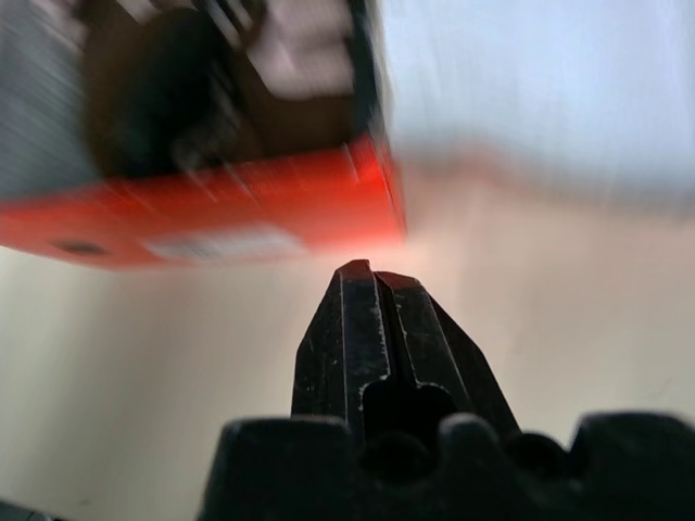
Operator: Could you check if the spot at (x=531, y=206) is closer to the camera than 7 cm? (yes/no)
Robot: No
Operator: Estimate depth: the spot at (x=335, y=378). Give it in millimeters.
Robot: About 61 mm
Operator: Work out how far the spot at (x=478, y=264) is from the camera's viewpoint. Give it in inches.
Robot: About 6.3 in
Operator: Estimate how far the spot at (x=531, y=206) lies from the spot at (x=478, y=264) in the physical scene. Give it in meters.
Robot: About 0.029 m
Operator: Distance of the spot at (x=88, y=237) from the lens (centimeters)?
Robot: About 15.4 cm
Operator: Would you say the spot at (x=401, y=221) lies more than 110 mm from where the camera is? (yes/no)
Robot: Yes
